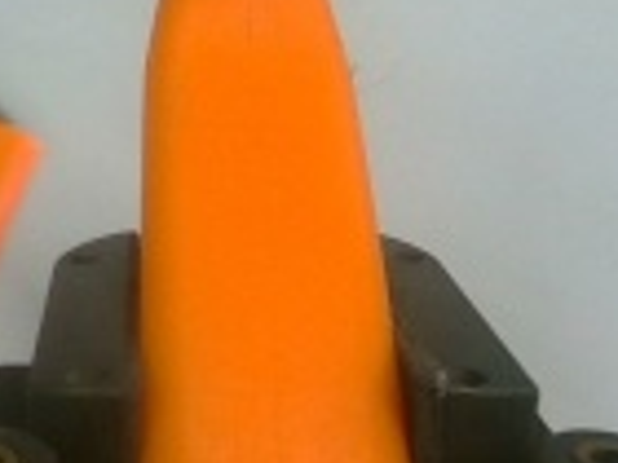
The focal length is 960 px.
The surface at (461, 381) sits 8.0 centimetres from the camera.
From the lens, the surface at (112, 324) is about 8.5 centimetres away.
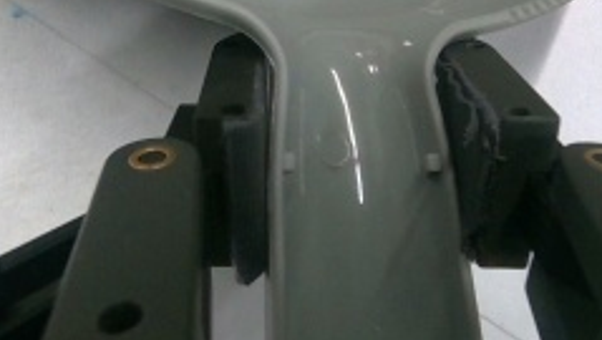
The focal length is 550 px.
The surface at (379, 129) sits 9.0 centimetres from the camera.
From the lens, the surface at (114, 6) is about 12.1 centimetres away.
